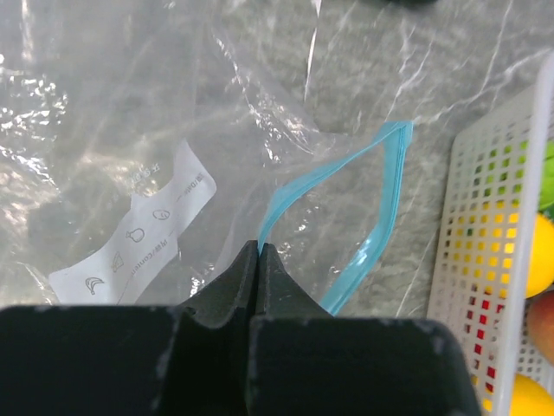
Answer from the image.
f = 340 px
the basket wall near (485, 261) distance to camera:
247 mm
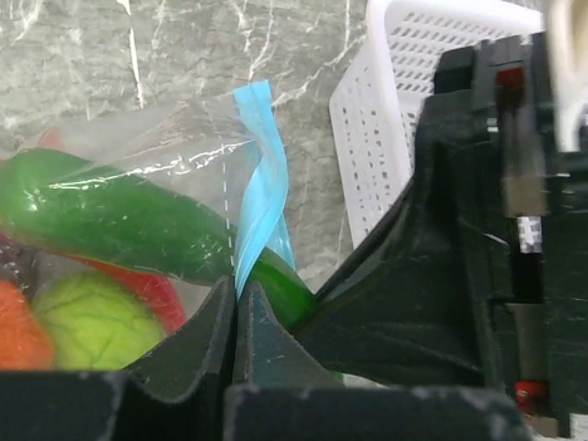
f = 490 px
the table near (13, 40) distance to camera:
294 mm
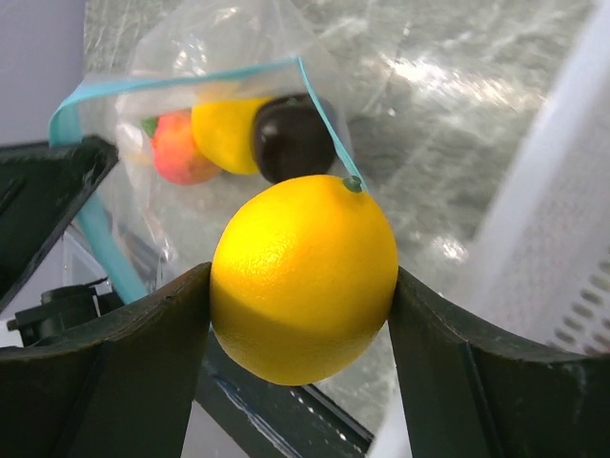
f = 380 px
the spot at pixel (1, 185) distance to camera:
151 mm
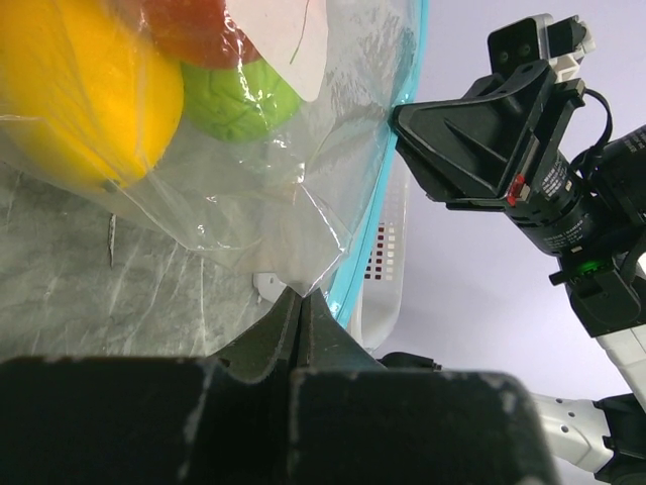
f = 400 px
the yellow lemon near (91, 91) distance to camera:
105 mm
